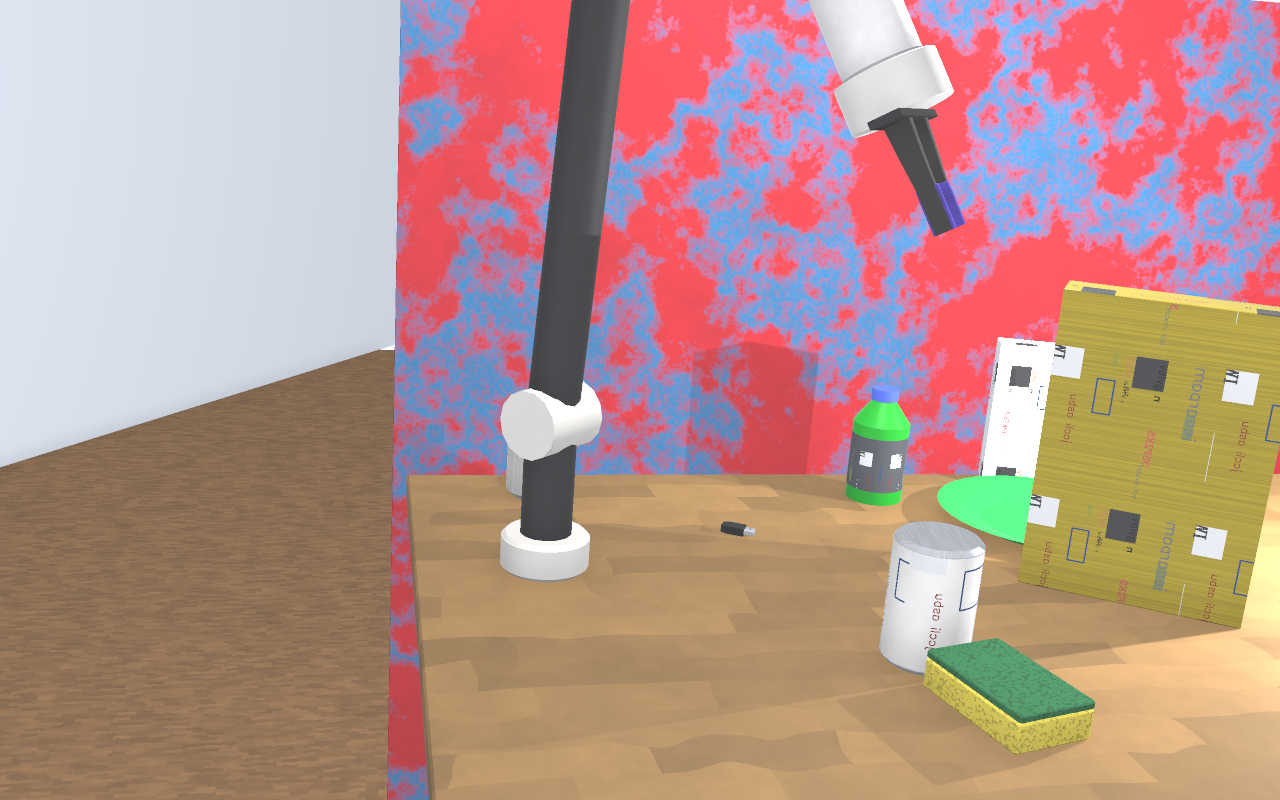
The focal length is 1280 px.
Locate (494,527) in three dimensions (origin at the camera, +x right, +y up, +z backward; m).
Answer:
(-0.147, -0.129, -1.298)

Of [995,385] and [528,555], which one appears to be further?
[995,385]

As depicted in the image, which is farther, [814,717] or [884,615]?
[884,615]

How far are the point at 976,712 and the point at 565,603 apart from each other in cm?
36.4

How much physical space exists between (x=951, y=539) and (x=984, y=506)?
42.5 centimetres

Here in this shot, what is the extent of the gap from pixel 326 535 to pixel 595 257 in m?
2.65

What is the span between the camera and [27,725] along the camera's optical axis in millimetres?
2545

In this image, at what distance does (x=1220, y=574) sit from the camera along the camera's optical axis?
1.18m

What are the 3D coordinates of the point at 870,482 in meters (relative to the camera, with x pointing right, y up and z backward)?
(0.257, -0.092, -1.434)

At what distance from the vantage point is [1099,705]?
1020mm

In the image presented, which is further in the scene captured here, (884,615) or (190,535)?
(190,535)

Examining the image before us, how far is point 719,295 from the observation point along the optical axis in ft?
5.62

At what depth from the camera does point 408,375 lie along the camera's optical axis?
1.66 m

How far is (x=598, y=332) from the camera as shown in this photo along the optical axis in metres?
1.70

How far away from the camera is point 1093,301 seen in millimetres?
1168

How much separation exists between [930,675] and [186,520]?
301.1 cm

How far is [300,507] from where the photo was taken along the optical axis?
377.8 cm
